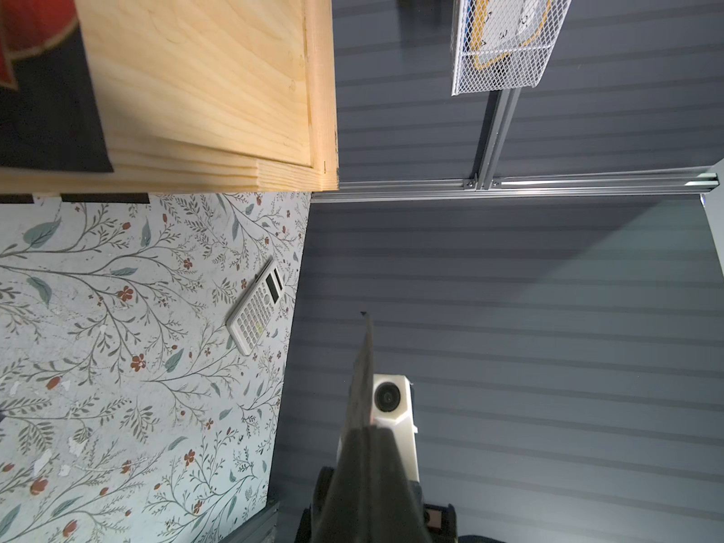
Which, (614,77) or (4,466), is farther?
(614,77)

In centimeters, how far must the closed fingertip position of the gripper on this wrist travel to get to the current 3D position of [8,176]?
12.1

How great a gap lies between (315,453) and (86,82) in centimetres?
73.5

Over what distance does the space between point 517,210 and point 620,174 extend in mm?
222

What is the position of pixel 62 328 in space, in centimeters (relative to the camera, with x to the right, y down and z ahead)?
(-26.9, 4.8, 27.7)

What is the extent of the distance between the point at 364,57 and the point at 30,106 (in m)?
0.526

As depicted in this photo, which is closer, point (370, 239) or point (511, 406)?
point (511, 406)

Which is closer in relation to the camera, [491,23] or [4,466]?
[4,466]

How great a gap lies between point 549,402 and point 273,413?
22.52 inches

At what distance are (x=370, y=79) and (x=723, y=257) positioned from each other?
0.801 metres

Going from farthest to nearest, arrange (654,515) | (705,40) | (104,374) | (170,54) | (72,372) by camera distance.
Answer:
(654,515)
(705,40)
(104,374)
(72,372)
(170,54)

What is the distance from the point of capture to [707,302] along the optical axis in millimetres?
613

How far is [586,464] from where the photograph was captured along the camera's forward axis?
581 mm

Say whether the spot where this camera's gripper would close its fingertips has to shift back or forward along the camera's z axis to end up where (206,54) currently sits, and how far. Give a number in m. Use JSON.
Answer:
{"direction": "forward", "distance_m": 0.055}

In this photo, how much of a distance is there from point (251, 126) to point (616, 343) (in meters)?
0.775

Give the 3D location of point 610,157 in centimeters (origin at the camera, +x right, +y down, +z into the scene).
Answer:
(53.2, -22.8, 64.3)

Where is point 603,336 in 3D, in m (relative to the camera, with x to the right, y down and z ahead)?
(0.511, 0.129, 0.634)

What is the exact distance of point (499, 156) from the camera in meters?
0.677

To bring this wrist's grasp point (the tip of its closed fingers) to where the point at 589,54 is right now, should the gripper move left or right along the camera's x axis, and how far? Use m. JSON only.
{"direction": "right", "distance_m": 0.347}

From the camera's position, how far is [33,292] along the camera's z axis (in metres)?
0.256

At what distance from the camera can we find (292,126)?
0.244 metres

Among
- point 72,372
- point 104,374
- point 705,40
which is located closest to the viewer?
point 72,372

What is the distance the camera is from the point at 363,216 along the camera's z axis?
0.828 m

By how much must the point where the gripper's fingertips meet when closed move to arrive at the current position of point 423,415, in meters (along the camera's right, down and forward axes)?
(0.134, 0.242, 0.564)

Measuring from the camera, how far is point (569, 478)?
0.580 meters

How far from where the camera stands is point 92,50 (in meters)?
0.101

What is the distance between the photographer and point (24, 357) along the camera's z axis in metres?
0.252
